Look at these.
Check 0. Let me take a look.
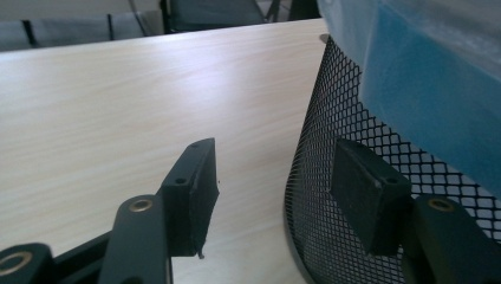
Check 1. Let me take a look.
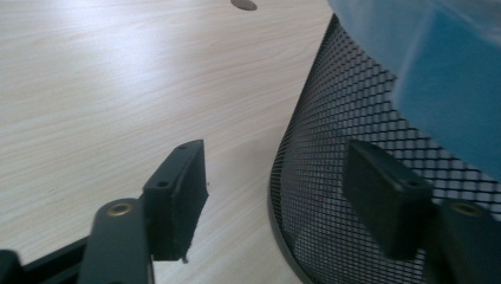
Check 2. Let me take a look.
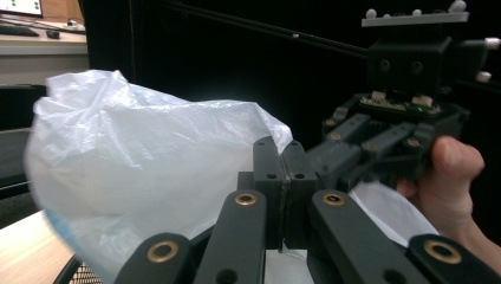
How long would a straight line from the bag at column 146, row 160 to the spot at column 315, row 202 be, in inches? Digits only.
2.6
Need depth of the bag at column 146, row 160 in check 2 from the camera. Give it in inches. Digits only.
3.9
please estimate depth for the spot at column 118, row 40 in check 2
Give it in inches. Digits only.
51.7
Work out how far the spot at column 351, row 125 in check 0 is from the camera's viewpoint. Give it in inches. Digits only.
4.6
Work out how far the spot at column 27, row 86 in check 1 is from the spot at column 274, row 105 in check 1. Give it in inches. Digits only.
9.9
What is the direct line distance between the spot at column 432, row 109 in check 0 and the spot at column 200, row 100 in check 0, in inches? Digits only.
10.5
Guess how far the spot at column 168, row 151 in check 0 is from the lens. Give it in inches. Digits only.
10.1
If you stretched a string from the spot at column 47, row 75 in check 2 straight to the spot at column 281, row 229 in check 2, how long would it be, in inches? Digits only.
70.2
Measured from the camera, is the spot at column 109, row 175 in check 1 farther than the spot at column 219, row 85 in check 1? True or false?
false
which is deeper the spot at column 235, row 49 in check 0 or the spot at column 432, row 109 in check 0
spot at column 235, row 49 in check 0
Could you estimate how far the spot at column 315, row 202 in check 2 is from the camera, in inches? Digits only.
2.7
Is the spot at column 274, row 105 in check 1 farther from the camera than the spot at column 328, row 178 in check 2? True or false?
true
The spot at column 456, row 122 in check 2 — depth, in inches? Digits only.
5.7
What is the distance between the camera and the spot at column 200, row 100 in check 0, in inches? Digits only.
12.3
